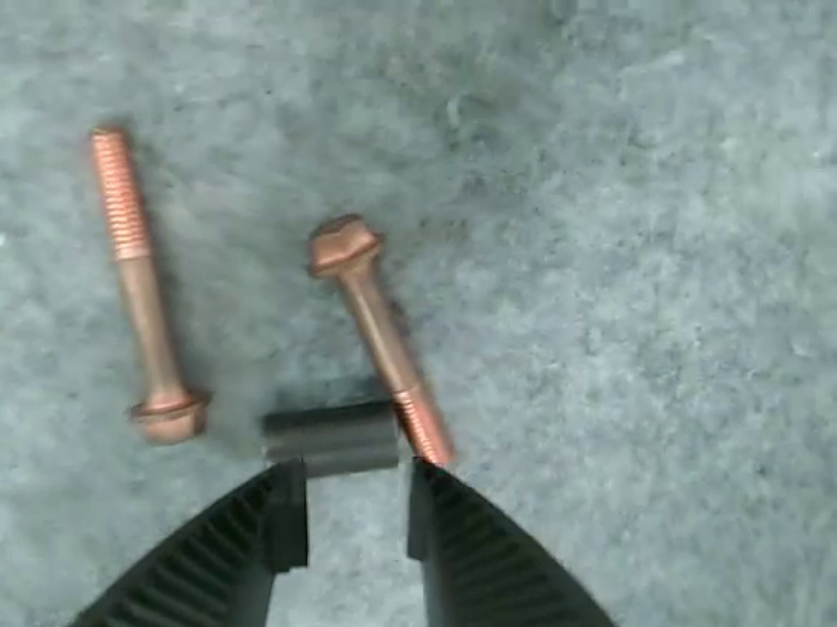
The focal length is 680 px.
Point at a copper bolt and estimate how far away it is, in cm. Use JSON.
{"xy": [169, 414], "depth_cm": 16.7}
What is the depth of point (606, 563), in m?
0.21
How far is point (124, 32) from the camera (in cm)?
15.7
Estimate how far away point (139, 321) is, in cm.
16.7
